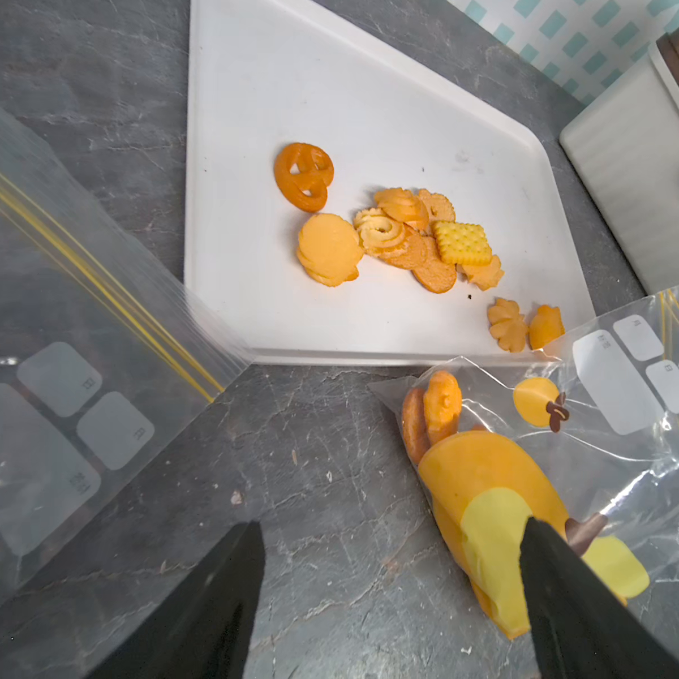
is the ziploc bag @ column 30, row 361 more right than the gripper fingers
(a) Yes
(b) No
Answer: b
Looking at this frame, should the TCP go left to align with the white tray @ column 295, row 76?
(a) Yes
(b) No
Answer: a
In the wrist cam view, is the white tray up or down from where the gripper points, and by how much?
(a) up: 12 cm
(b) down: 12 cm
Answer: a
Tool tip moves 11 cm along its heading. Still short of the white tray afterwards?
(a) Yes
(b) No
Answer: a
